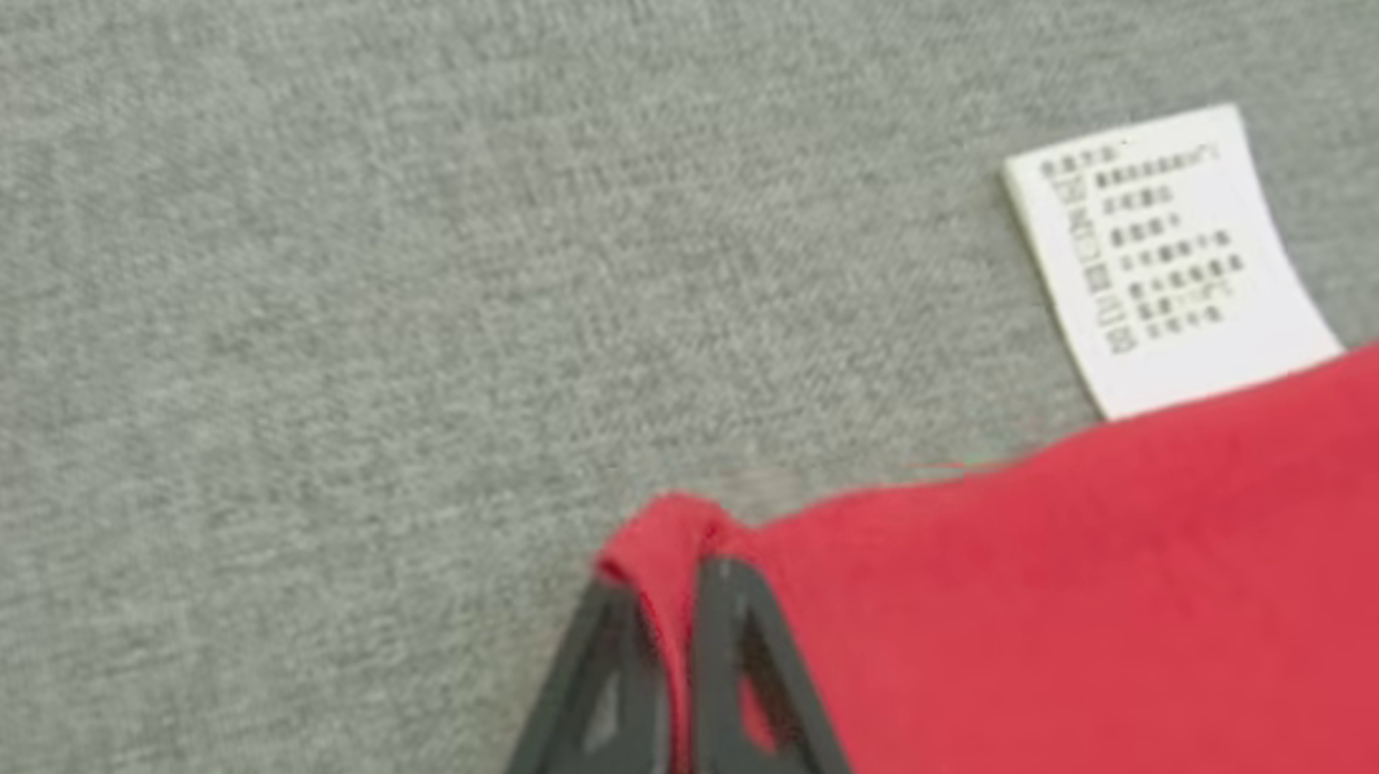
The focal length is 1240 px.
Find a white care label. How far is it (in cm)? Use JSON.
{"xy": [1167, 261], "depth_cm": 12.3}
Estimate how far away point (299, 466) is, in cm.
10.9
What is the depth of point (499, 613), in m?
0.107
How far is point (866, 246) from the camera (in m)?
0.121
